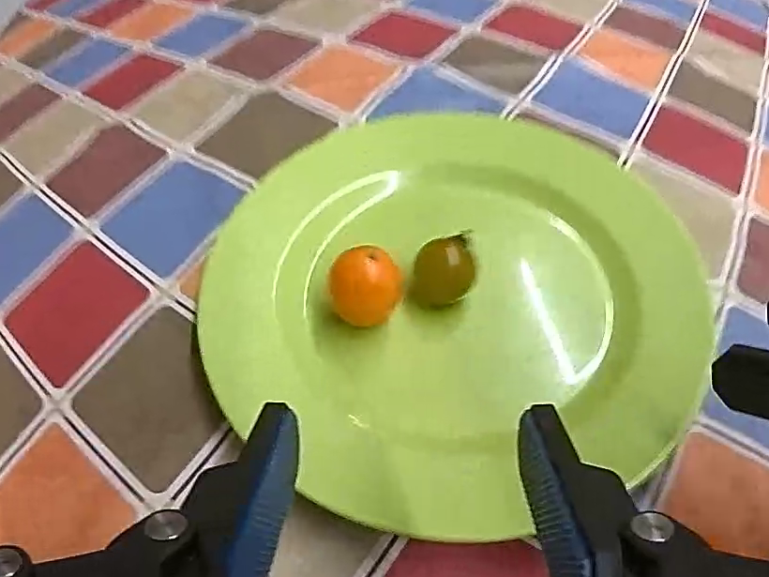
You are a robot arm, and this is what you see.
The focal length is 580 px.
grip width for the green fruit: 26 mm
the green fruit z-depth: 228 mm
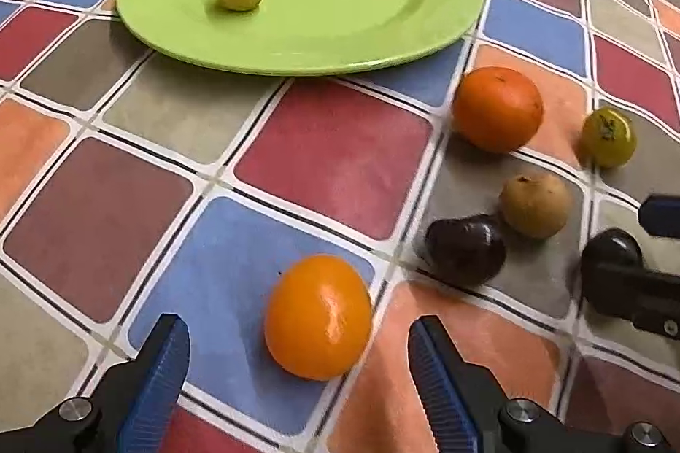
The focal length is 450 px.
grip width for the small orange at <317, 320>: 31 mm
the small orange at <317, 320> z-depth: 122 mm
